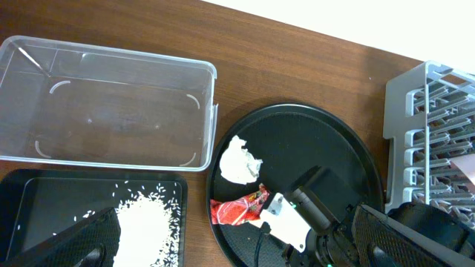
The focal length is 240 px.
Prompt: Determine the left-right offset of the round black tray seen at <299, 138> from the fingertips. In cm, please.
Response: 12.6 right

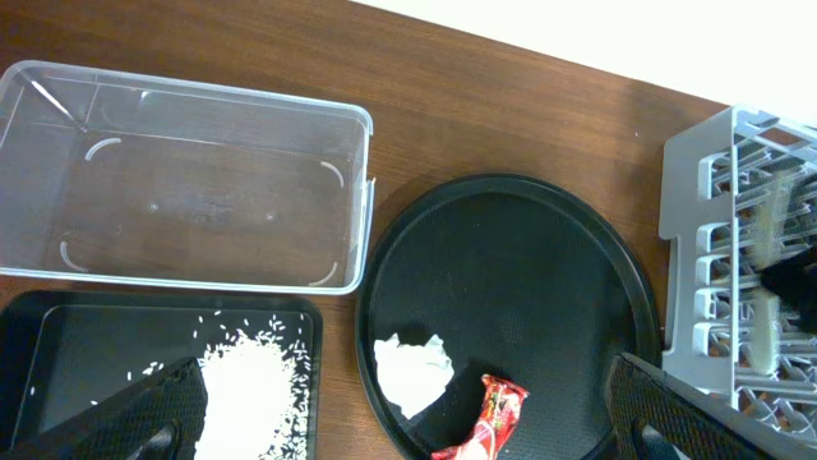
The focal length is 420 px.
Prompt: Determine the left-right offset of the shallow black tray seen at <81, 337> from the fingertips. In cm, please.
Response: 31.4 left

